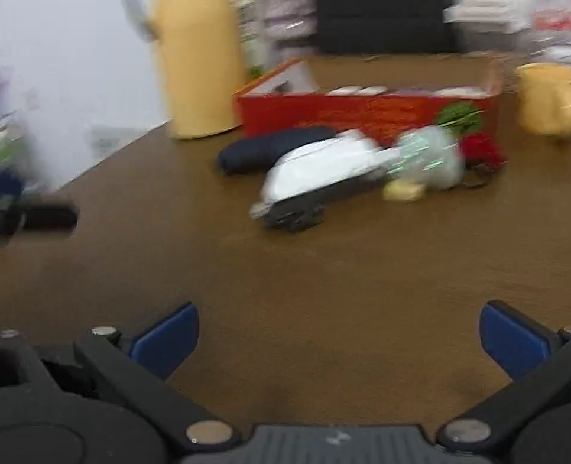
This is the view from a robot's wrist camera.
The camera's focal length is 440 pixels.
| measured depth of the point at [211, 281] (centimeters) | 35.5 |
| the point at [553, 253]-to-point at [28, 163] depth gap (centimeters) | 141.2 |
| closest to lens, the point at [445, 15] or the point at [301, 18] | point at [445, 15] |
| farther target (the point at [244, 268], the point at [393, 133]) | point at [393, 133] |
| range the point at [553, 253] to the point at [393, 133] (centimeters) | 24.4 |
